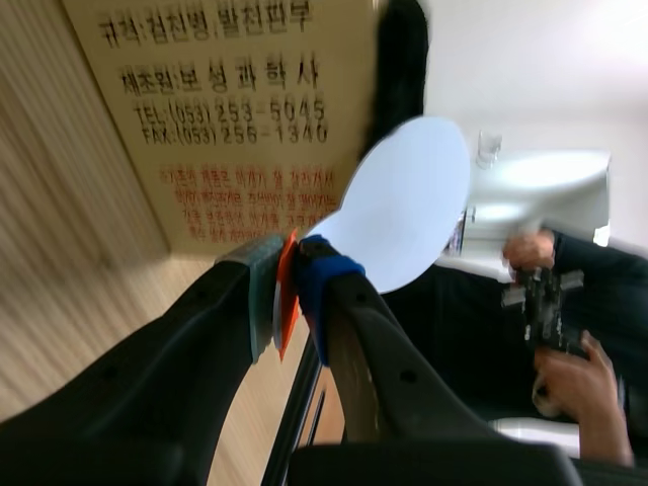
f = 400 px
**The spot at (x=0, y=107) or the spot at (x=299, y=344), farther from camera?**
spot at (x=299, y=344)

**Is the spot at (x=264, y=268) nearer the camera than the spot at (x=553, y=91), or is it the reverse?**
spot at (x=264, y=268)

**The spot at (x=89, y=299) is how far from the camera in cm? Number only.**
15.5

